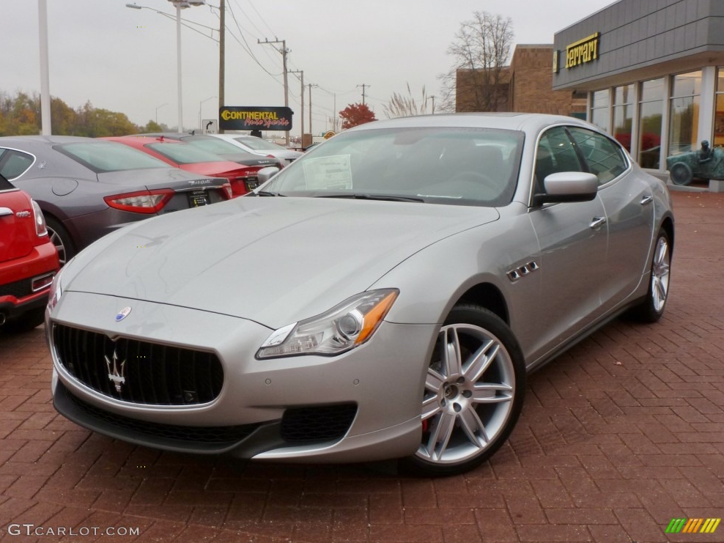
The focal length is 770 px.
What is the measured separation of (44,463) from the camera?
134 inches

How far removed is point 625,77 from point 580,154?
23710mm

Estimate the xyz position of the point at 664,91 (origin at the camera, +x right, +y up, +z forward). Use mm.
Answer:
(9360, 5559, 23734)

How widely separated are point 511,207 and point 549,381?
4.12 feet

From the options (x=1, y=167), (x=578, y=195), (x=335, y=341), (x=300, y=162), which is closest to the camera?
(x=335, y=341)

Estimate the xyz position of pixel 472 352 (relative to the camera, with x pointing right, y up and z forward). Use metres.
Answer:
(0.47, -0.35, 3.26)

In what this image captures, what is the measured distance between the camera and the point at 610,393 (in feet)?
14.0

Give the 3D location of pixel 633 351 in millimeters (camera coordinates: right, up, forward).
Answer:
(1798, -529, 5078)

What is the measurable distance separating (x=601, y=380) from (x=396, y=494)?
1.90 m

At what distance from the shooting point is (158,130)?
59540 mm

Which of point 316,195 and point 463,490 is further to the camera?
point 316,195

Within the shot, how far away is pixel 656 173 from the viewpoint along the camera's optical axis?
24.1 meters

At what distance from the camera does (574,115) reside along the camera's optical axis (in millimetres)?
44843

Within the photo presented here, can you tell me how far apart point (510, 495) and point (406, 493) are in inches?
16.3

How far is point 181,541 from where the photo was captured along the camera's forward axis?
2746 millimetres

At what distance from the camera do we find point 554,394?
426 cm

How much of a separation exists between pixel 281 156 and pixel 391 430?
1432cm

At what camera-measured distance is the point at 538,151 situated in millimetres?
4194

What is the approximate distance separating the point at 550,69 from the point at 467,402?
175ft

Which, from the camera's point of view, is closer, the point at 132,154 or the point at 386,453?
the point at 386,453

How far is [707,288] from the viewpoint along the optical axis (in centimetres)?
727

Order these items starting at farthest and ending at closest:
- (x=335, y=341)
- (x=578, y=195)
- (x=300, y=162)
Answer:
1. (x=300, y=162)
2. (x=578, y=195)
3. (x=335, y=341)

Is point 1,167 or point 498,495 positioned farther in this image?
point 1,167
